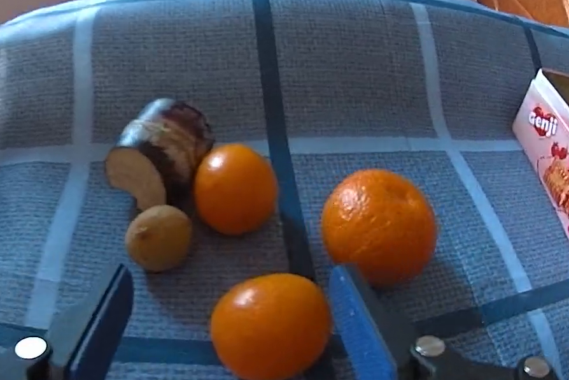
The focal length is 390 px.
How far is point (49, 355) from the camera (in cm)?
6.8
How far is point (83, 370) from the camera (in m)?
0.070
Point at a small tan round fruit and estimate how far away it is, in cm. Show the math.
Location: (158, 240)
Edges: (136, 262), (184, 213)
Span in the image = sqrt((184 - 136)**2 + (262 - 213)**2) = 69 px
Actual span ~ 2.7 cm
Distance from the camera = focal length * actual span / span in the image = 390 * 2.7 / 69 = 15.3 cm
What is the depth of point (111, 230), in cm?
16.7
